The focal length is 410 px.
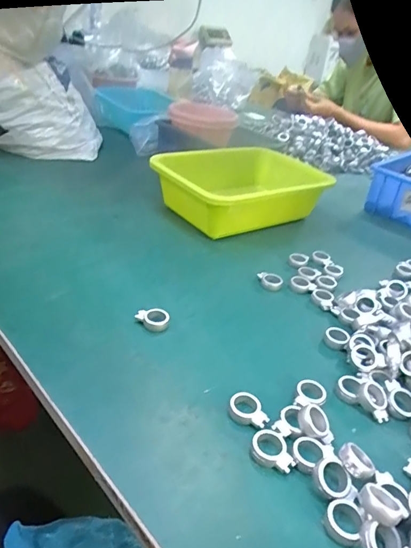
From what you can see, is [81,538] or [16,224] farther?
[16,224]

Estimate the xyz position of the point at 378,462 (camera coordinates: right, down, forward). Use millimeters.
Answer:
(132, 144, 312)

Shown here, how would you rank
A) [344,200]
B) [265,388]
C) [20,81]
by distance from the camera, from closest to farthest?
1. [265,388]
2. [20,81]
3. [344,200]

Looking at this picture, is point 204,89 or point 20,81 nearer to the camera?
point 20,81

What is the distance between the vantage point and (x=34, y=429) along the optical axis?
3.439 feet

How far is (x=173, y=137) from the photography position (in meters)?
0.885

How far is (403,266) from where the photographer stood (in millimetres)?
580

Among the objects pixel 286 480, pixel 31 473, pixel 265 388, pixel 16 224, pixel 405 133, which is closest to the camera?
pixel 286 480

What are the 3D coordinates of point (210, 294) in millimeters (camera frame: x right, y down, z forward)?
(6, 24, 481)

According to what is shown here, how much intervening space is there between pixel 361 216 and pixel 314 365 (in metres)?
0.457

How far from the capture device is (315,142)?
3.229ft

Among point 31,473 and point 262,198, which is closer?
point 262,198

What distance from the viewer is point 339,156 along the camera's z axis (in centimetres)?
98.9

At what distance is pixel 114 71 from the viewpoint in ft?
4.259

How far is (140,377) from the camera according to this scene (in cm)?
35.4

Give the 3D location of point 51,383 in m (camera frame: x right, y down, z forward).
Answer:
(-0.126, 0.089, 0.335)

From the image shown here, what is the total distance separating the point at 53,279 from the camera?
1.536 feet

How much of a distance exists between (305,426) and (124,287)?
9.83 inches

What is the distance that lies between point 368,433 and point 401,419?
3.8cm

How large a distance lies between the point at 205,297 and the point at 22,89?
56.2 cm

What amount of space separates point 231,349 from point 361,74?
1.412 metres

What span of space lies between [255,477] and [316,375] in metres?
0.127

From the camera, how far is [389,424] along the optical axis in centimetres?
34.7
